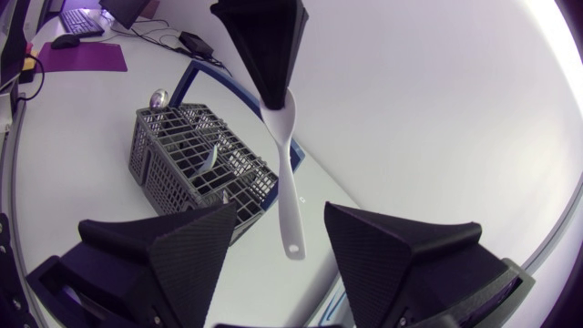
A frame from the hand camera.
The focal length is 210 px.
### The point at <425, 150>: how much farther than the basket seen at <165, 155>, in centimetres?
Close to 37.6 cm.

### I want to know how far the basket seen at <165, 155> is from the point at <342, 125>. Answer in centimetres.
Best guess: 64.5 cm.

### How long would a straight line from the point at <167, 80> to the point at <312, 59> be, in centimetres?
55.3 cm

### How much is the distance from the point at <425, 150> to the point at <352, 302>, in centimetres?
Straight line: 69.9 cm.

